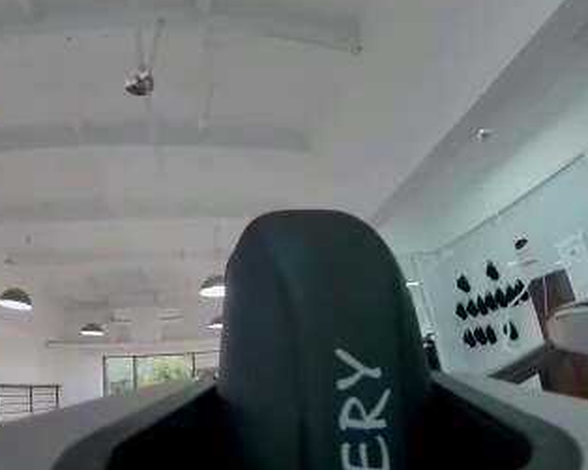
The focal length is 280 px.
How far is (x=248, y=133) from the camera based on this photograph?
3406mm

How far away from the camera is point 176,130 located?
10.393 ft

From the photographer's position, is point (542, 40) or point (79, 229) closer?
point (542, 40)

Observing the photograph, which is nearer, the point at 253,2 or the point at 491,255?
the point at 253,2

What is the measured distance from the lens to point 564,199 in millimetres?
2146

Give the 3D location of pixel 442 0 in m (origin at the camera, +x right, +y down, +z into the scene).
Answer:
(0.871, -1.456, 1.290)

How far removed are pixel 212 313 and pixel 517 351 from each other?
6.333 meters

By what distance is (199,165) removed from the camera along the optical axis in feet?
12.245

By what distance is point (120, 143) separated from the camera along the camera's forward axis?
10.303 feet

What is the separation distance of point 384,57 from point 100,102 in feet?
9.418

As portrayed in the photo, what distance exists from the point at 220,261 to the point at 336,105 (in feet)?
13.428

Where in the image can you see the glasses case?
(330, 463)

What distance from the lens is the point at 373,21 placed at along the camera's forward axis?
2046mm

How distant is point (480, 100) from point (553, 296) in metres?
1.026

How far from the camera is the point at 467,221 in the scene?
3.429 meters

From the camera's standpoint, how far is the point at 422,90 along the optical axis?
1579 millimetres

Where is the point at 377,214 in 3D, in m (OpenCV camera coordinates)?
(0.686, -0.174, 2.254)

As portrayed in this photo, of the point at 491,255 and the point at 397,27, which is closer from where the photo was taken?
the point at 397,27
